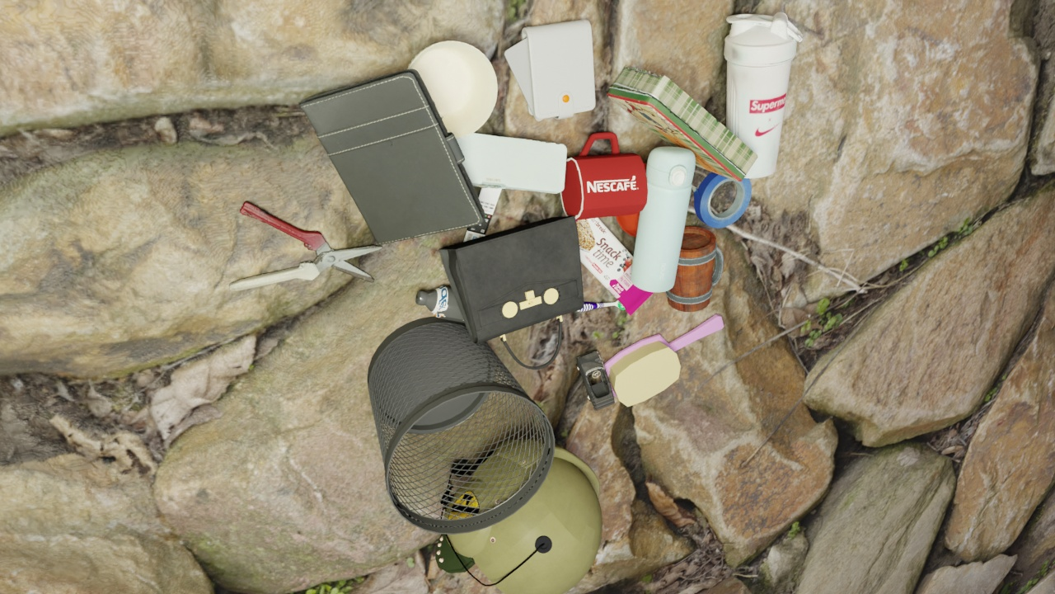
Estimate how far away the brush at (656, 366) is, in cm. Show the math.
Edge pixels: (610, 384), (724, 324)
Physical size parallel to the image plane ≈ 21.3 cm
Apparent size = √((724 − 610)² + (384 − 324)²) = 129 px
Focal length ≈ 760 px
Distance from the camera = focal length × physical size / apparent size = 760 × 21.3 / 129 = 125.5 cm
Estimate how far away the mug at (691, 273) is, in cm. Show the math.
Edge pixels: (708, 229), (685, 311)
Physical size parallel to the image plane ≈ 13.3 cm
Apparent size = √((708 − 685)² + (311 − 229)²) = 85 px
Distance from the camera = focal length × physical size / apparent size = 760 × 13.3 / 85 = 118.9 cm
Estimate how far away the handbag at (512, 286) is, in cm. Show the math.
Edge pixels: (451, 292), (579, 256)
Physical size parallel to the image plane ≈ 18.3 cm
Apparent size = √((579 − 451)² + (292 − 256)²) = 133 px
Distance from the camera = focal length × physical size / apparent size = 760 × 18.3 / 133 = 104.6 cm
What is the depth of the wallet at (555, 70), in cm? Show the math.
Edge pixels: (550, 23), (550, 118)
Physical size parallel to the image plane ≈ 12.1 cm
Apparent size = 118 − 23 = 95 px
Distance from the camera = focal length × physical size / apparent size = 760 × 12.1 / 95 = 96.8 cm
